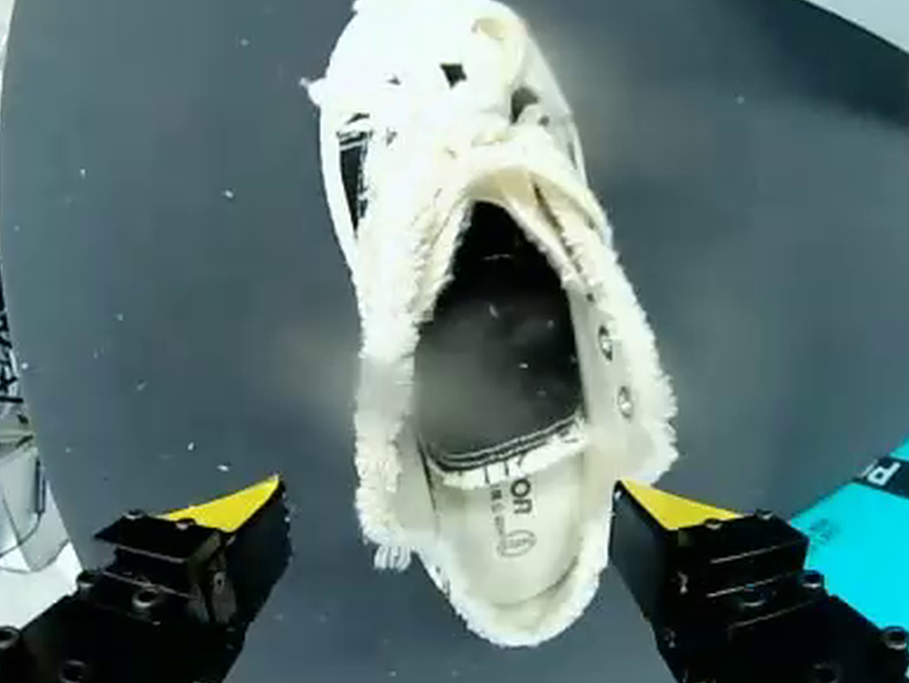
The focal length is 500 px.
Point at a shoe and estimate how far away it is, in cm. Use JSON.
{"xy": [512, 380], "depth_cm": 14.3}
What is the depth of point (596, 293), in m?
0.123
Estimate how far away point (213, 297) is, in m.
0.190
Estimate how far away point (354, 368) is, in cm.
20.3
